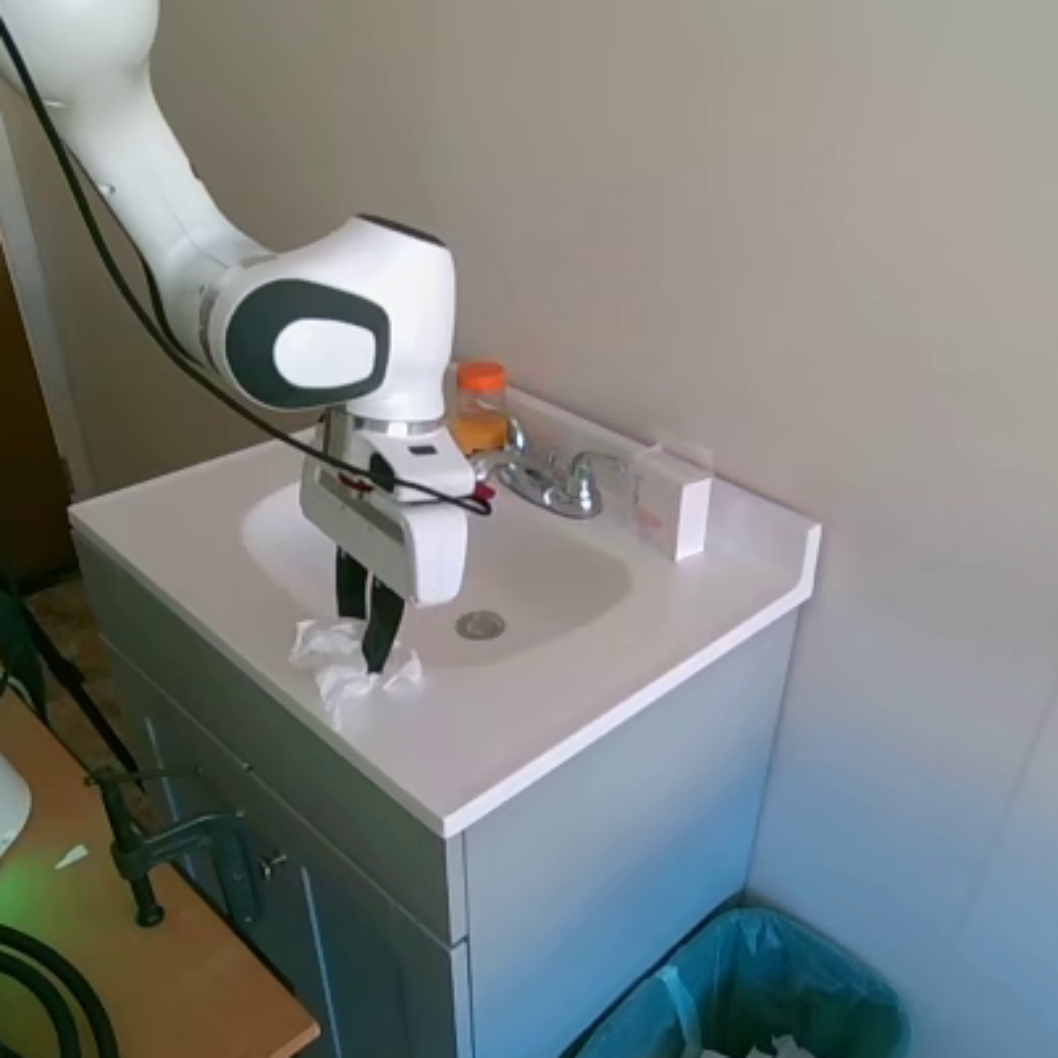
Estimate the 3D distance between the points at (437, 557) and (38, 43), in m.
0.373
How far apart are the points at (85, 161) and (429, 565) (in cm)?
33.6
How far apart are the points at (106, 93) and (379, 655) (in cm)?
42.7
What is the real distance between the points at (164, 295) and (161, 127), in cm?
10.9
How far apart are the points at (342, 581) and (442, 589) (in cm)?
13.6
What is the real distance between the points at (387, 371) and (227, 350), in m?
0.107
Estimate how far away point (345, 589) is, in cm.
85.2
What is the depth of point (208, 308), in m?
0.671
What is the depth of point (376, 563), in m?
0.789
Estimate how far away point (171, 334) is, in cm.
74.0
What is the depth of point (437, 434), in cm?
77.1
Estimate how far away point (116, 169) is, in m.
0.658
